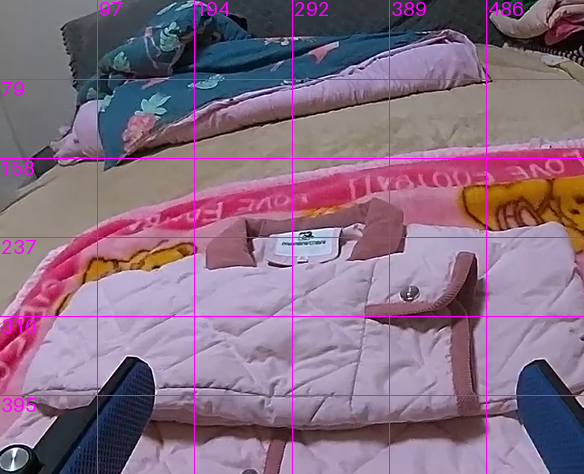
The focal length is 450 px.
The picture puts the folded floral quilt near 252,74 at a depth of 134 centimeters.
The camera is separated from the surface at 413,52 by 121 centimeters.
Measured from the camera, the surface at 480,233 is 45 centimeters away.
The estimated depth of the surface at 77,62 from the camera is 204 centimeters.
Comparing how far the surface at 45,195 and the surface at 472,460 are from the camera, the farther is the surface at 45,195.
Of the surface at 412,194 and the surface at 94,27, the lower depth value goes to the surface at 412,194.
